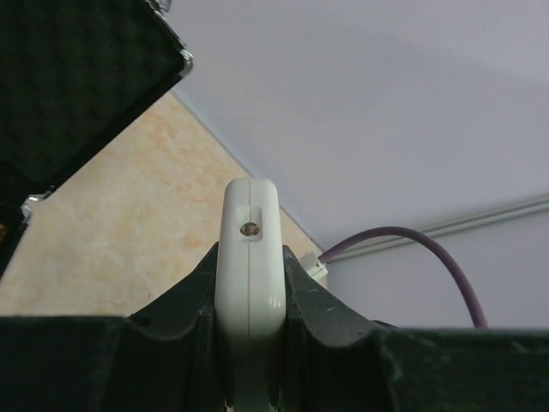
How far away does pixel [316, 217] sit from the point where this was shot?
around 40.4 in
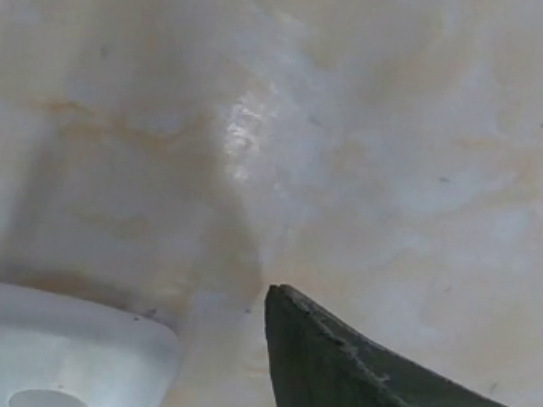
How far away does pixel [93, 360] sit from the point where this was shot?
around 5.8 in
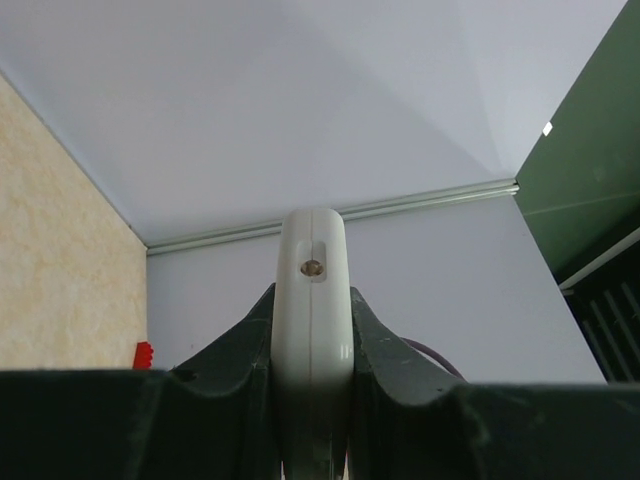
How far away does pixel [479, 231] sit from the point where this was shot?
around 42.8 in
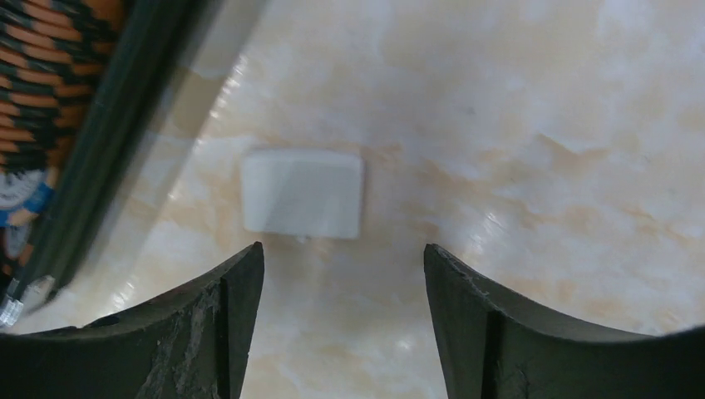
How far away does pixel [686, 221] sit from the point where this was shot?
around 5.6 in
